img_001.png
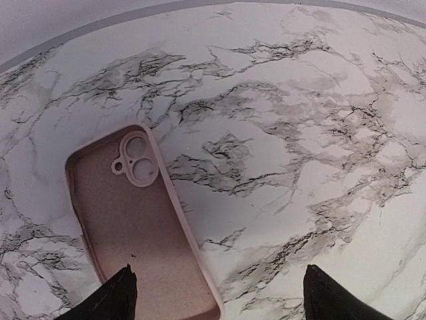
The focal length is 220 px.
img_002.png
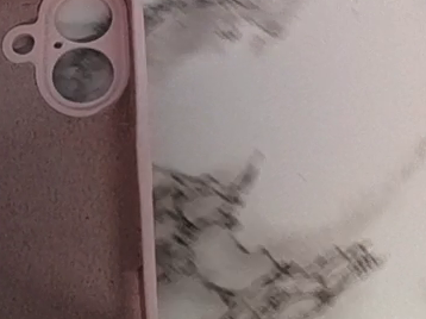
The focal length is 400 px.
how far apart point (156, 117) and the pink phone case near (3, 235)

5.1 centimetres.

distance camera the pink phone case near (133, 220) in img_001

14.5 centimetres.

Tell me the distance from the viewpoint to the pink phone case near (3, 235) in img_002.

9.0 centimetres.

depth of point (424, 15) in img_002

14.8 centimetres.

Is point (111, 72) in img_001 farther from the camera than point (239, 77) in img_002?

Yes.

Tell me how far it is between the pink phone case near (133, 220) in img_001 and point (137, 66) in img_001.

12.4 centimetres.

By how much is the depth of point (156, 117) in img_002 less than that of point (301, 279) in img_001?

3.2 centimetres.

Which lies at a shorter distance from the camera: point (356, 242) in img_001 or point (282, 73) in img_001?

Point (356, 242) in img_001.

